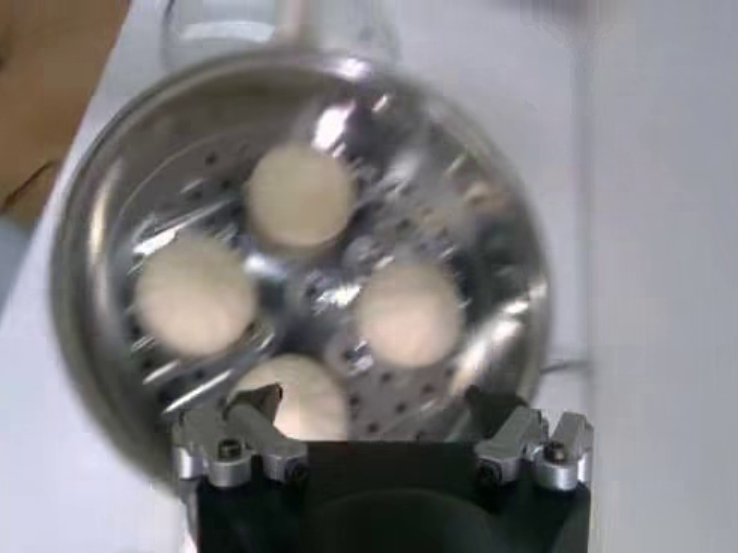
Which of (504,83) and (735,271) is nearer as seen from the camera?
(735,271)

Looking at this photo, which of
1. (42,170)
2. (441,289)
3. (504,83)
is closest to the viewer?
(441,289)

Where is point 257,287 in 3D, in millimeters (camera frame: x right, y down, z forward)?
(-80, 8, 351)

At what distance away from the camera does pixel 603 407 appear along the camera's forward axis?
21.18 inches

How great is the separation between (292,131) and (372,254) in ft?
0.385

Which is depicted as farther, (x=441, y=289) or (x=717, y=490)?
(x=717, y=490)

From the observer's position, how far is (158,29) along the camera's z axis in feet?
1.859

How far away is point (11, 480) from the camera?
38.8 cm

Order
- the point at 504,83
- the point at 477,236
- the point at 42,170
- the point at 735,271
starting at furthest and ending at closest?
the point at 42,170, the point at 504,83, the point at 735,271, the point at 477,236

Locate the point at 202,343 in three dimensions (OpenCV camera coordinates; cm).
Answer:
(-10.1, 4.1, 29.5)

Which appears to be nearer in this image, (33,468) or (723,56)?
(33,468)

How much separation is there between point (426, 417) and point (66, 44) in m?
1.481

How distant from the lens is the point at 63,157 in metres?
1.207

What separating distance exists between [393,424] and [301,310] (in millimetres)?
103

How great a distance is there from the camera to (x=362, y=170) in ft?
1.316

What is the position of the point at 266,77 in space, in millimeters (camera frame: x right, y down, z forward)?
(-70, -136, 335)

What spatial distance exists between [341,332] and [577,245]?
1.309 ft

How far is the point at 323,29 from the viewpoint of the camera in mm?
613

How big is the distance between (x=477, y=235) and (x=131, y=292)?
0.810 feet

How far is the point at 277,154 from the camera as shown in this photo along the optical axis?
1.138 ft

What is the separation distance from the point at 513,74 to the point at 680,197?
0.294m

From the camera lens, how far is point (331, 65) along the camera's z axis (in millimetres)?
339

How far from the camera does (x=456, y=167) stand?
1.218 ft
